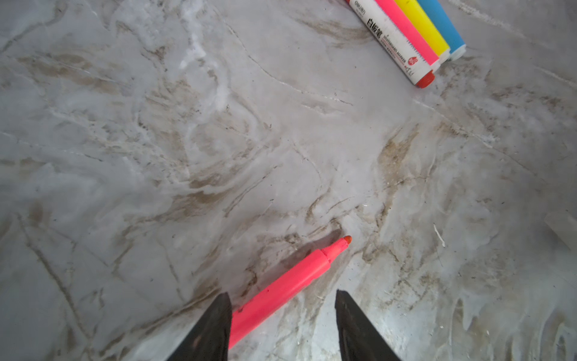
Q1. TCP to the red cap at (427, 79), side/vertical/depth components?
a) right 133mm, down 89mm, forward 145mm
b) left 133mm, up 89mm, forward 145mm
c) left 133mm, down 89mm, forward 145mm
d) right 133mm, up 89mm, forward 145mm
A1. d)

Q2. Please estimate how far the blue pen at (451, 32) lies ahead of the gripper tips along its pointing axis.
a) 87mm
b) 176mm
A2. b)

Q3. Which way and how far, horizontally and vertically, to line the fingers up with the yellow pen at (417, 16)?
a) left 132mm, up 139mm
b) right 132mm, up 139mm
c) right 132mm, down 139mm
d) left 132mm, down 139mm
A3. b)

Q4. In the gripper's own coordinates, how far up or down is the blue pen at (451, 32) from its approach axis?
a) up 127mm
b) down 127mm
A4. a)

Q5. How much more must the gripper move forward for its fingers to be level with the yellow pen at (417, 16)?
a) 183mm
b) 266mm
A5. a)

Q6. How far must I translate sideways so my jaws align with the blue pen at (451, 32)?
a) left 164mm
b) right 164mm
A6. b)

